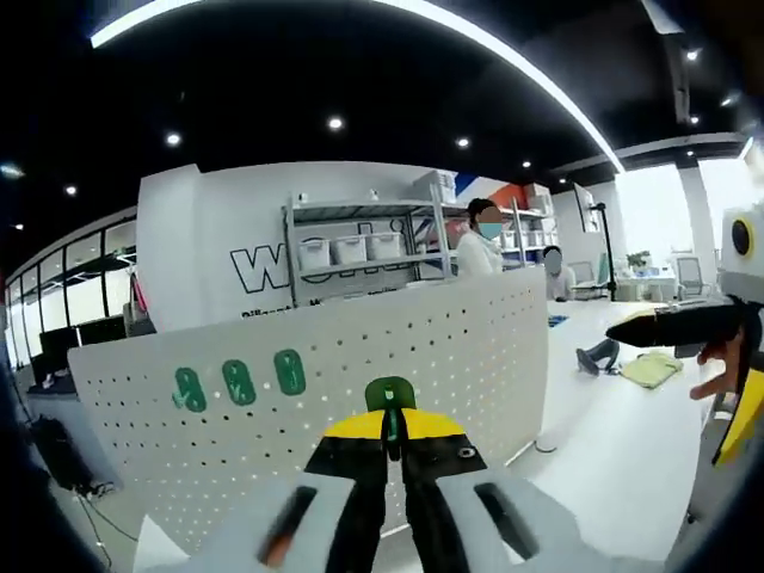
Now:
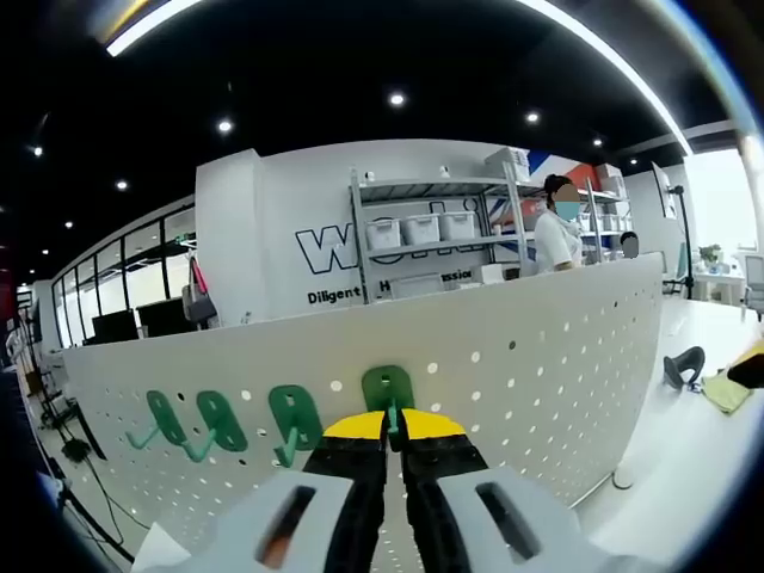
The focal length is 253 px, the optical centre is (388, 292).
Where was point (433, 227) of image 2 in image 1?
[361, 247]
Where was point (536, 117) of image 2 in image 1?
[467, 142]
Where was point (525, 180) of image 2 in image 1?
[451, 202]
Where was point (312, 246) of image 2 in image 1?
[245, 265]
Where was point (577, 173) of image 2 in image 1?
[502, 194]
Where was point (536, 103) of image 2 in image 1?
[467, 129]
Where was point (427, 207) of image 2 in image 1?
[356, 228]
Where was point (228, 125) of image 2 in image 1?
[177, 138]
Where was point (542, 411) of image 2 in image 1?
[438, 370]
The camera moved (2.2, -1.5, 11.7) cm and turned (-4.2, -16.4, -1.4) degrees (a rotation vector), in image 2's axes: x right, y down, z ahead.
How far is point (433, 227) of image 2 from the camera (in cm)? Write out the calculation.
Same point in image 1: (361, 247)
Lens distortion: small
Corrected for the turn = (361, 247) rotated by (4.2, 16.4, 1.4) degrees = (436, 227)
Shift in x = 436 − 433 = 3 px, too small to triangulate
Estimated depth ≈ 203.2 cm
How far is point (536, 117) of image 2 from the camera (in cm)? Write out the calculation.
Same point in image 1: (467, 142)
Lens distortion: too large to triangulate
Estimated depth ≈ 220.9 cm
